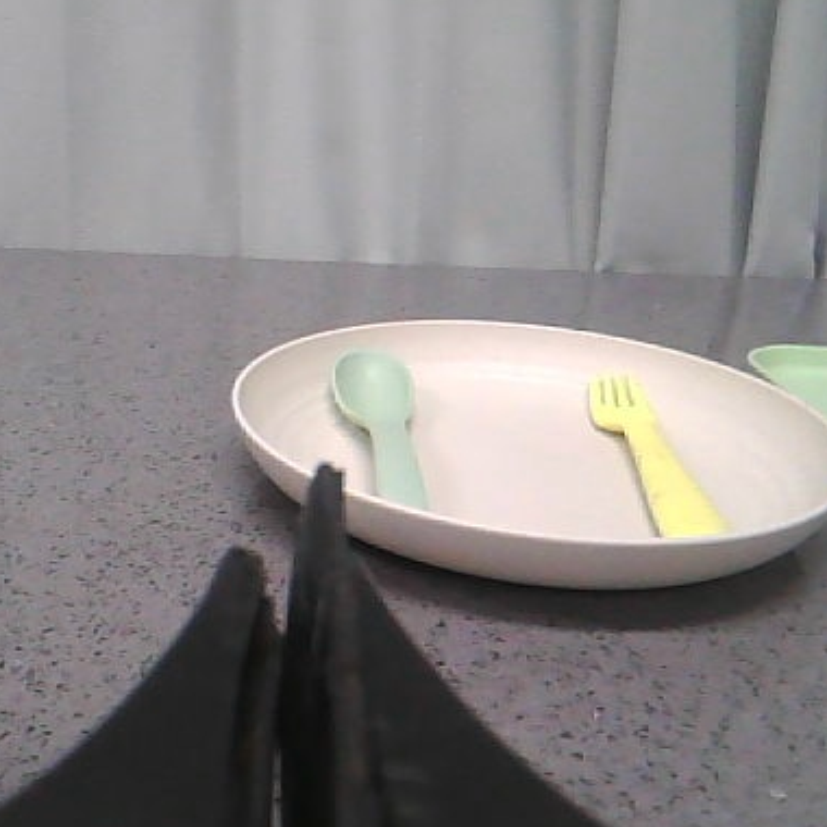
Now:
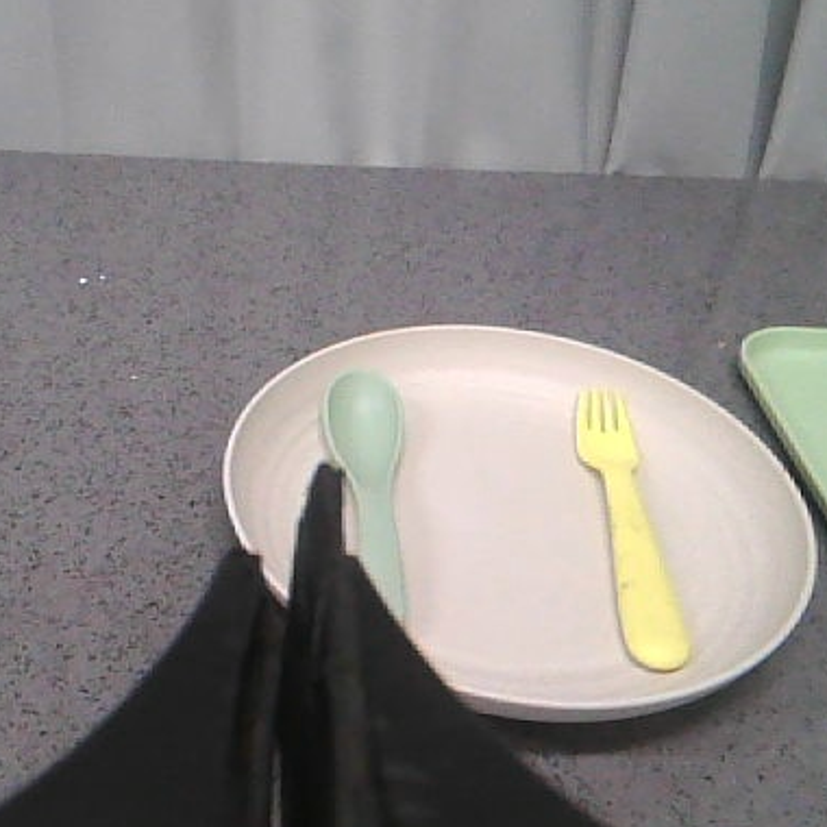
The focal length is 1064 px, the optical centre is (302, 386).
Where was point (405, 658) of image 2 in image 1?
on the gripper
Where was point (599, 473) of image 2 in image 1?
[619, 432]
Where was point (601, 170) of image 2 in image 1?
[591, 268]
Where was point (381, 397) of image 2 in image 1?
[391, 369]
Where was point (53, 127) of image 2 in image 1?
[62, 225]
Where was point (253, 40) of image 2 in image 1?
[255, 140]
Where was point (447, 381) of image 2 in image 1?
[455, 373]
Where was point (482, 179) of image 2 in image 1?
[476, 272]
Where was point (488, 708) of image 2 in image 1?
[524, 579]
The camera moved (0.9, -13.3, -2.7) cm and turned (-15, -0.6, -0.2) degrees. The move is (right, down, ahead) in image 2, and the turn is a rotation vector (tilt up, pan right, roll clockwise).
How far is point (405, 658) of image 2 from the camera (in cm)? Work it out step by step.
Match in image 1: it moves with the camera, so can't triangulate
Depth by eye ≈ 9.2 cm
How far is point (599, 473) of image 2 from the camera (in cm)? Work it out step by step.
Match in image 1: (619, 432)
Lens distortion: small
With the camera's turn undone = (619, 432) rotated by (15, 0.6, 0.2) degrees = (639, 151)
Parallax in y = 151 - 473 = -322 px
Pixels from centre = 151 - 386 = -235 px
Depth = (focal length * move down - pixels from centre * move ahead) / parallax = (1064 * (-13.3) - (-235) * (-2.7)) / (-322) = (-14151.2 - 634.5) / (-322) = -14785.7 / (-322) = 45.9 cm
